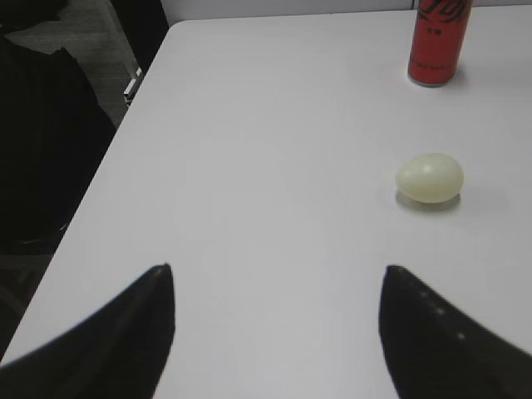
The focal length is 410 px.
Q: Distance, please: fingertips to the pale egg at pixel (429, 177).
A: 27.2 centimeters
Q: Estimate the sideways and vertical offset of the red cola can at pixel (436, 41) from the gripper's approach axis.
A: 17.8 centimeters to the right; 6.2 centimeters up
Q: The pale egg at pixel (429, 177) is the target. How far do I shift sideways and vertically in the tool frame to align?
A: 13.5 centimeters to the right; 4.3 centimeters down
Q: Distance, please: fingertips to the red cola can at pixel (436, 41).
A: 41.7 centimeters
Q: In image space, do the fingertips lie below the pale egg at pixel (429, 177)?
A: yes
